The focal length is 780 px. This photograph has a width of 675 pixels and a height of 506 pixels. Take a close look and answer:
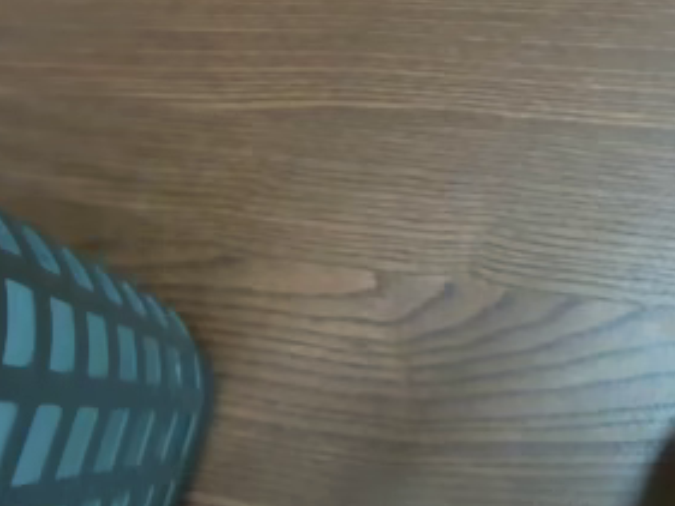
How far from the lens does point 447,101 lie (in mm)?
413

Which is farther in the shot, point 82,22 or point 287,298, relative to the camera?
point 82,22

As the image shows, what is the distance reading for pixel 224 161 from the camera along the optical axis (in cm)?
44.2

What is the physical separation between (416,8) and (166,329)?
22.0cm

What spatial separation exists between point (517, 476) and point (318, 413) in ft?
0.340

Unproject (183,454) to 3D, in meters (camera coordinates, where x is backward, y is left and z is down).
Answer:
(-0.363, 0.068, 0.092)

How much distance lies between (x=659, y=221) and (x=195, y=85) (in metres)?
0.265

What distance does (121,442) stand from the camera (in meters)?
0.297

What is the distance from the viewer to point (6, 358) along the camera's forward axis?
22.3cm

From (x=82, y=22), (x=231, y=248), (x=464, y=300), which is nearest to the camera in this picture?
(x=464, y=300)

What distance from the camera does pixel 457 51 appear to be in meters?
0.418

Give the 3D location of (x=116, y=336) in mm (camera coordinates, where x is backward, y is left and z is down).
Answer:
(-291, 78, 30)

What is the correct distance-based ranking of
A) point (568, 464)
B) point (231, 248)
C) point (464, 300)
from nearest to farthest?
point (568, 464), point (464, 300), point (231, 248)

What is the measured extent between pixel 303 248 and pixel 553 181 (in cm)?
13.4

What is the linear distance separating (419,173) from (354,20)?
9.8 centimetres

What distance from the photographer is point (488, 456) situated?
1.198 ft

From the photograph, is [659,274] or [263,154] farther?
[263,154]

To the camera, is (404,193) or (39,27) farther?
(39,27)

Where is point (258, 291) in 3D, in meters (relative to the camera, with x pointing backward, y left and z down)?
(-0.419, 0.040, 0.020)

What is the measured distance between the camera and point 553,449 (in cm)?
35.7

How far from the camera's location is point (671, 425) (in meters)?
0.344

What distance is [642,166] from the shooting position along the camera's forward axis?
0.375m

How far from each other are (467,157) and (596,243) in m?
0.081
